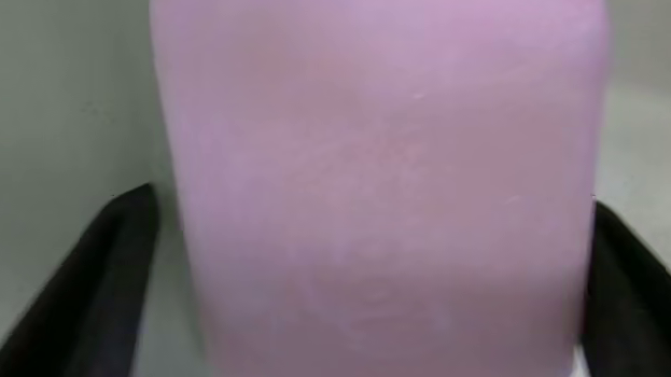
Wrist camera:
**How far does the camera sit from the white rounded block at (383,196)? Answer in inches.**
Approximately 3.7 inches

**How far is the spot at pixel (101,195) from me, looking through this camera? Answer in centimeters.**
Approximately 12.2 centimeters

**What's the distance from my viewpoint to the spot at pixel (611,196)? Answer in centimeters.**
Approximately 13.0 centimeters

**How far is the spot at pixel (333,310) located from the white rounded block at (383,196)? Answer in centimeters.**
Approximately 1.9 centimeters

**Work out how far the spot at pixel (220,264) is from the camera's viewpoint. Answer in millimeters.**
Approximately 99 millimeters

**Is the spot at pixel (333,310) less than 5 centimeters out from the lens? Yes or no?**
No

